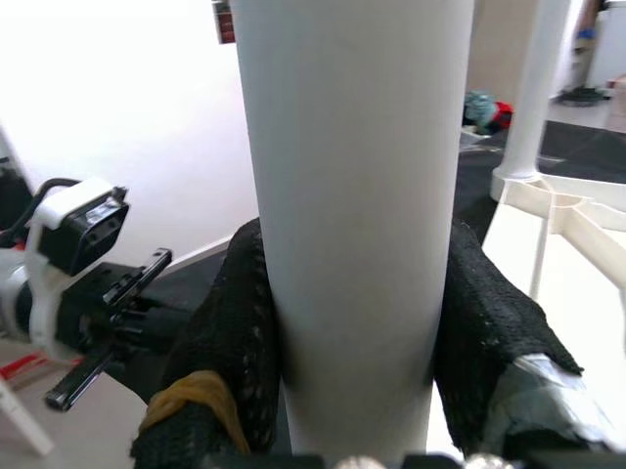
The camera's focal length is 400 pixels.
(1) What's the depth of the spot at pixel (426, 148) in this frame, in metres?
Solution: about 0.055 m
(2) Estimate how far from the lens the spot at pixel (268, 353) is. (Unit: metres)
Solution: about 0.066 m
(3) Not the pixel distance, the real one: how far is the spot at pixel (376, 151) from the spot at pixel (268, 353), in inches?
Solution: about 1.5 in
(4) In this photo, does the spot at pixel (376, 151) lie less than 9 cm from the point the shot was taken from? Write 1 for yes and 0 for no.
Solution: 1
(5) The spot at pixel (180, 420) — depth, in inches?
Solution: about 2.5 in
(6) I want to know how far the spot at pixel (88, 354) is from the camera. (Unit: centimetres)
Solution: about 24.8 cm
